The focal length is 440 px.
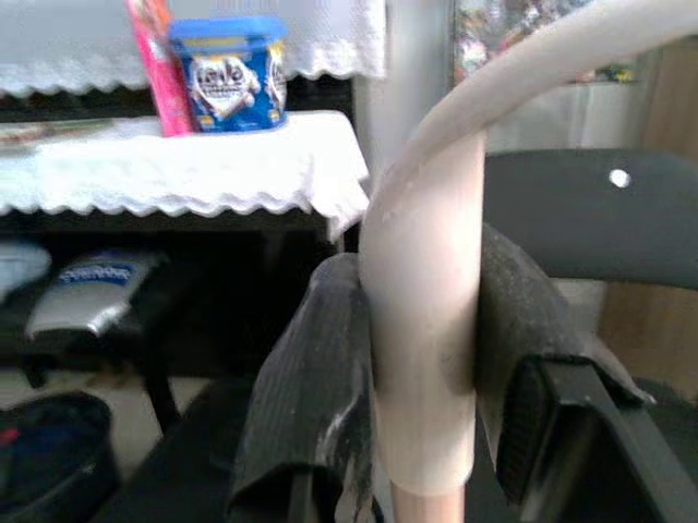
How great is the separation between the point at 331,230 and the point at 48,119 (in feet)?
2.38

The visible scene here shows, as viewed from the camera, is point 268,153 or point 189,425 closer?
point 268,153

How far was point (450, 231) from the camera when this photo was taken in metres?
0.07

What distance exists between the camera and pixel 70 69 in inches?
35.66

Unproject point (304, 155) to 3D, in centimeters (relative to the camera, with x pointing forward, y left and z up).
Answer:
(66.1, 6.7, 15.3)

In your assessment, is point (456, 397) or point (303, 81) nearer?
point (456, 397)

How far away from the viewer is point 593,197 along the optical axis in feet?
1.95

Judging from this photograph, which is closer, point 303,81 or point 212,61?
point 212,61

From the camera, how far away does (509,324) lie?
0.07 m

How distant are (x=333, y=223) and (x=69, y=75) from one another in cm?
68.6

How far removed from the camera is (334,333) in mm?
65

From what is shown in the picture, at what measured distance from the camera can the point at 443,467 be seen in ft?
0.31

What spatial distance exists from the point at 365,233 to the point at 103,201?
771mm

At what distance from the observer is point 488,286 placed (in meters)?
0.08

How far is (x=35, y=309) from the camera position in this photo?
78.8cm

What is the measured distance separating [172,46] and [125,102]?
0.31 m

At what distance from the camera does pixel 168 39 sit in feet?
2.31

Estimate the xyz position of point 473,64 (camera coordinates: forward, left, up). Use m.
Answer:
(0.926, -0.261, 0.406)

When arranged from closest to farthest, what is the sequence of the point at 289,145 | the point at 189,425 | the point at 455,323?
the point at 455,323, the point at 289,145, the point at 189,425

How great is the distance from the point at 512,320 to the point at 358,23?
85.5cm

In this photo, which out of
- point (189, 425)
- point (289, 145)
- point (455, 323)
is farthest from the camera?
point (189, 425)

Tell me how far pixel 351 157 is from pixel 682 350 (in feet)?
2.44

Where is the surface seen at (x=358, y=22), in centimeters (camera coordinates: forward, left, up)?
(80.0, -1.6, 42.8)
